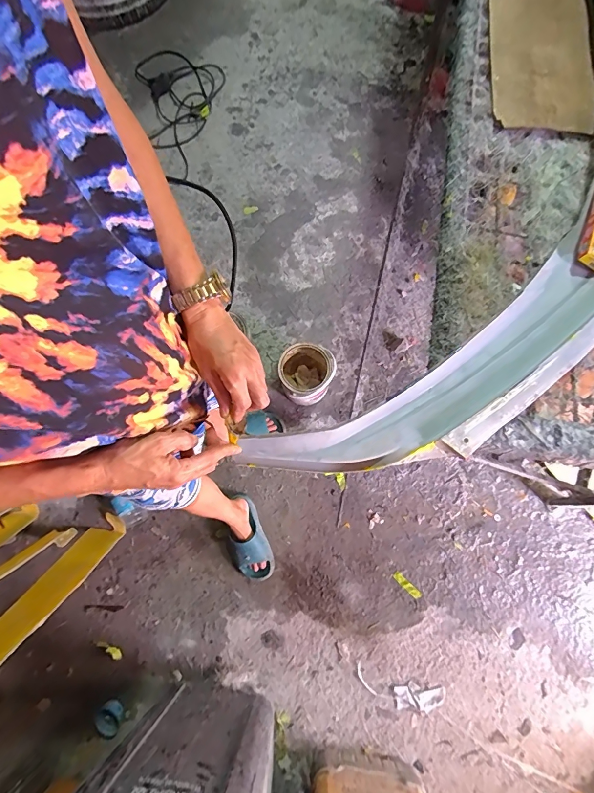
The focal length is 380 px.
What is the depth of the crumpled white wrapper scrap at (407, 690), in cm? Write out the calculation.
Endpoints: (356, 674), (444, 700)
Physical span: about 27.7 cm
Span in the image = sqrt((444 - 356)^2 + (700 - 674)^2) = 92 px
Depth = focal length * physical span / span in the image = 380 * 27.7 / 92 = 114.4 cm
